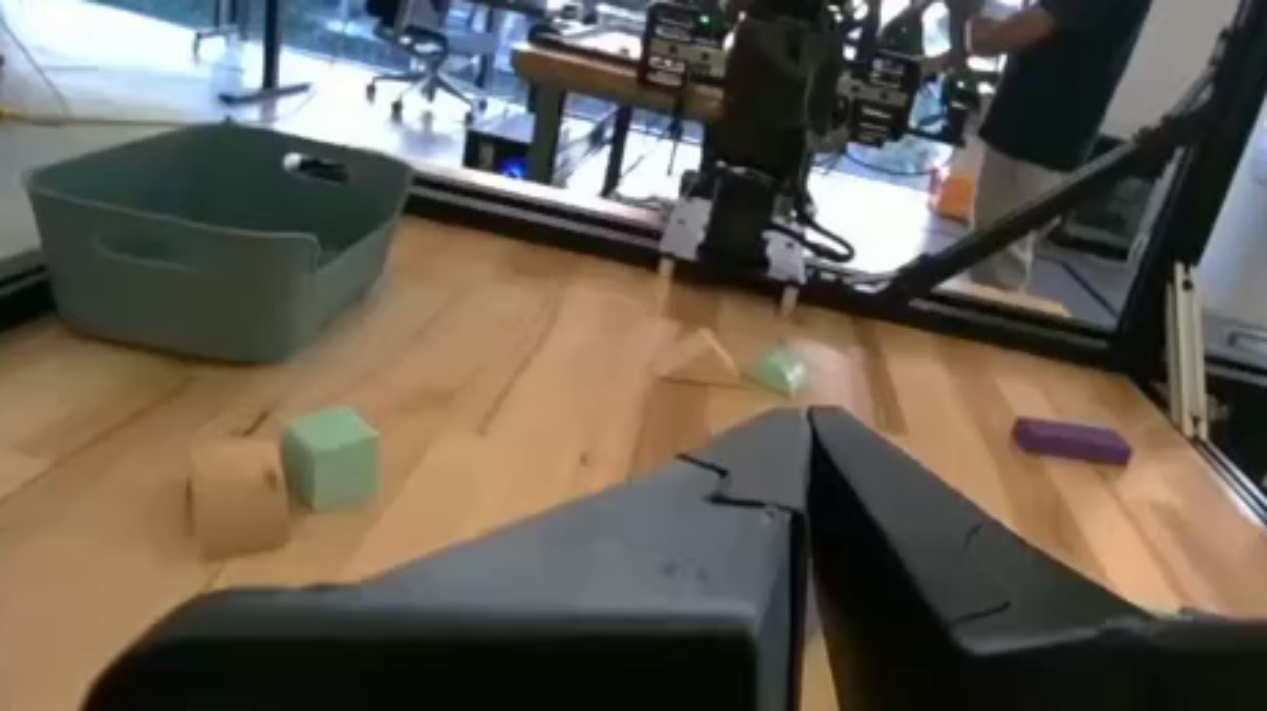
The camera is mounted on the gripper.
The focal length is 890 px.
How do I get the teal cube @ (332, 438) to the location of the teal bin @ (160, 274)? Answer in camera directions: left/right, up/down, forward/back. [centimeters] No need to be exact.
Left 11 cm, up 7 cm, forward 6 cm.
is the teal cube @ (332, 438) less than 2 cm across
No.
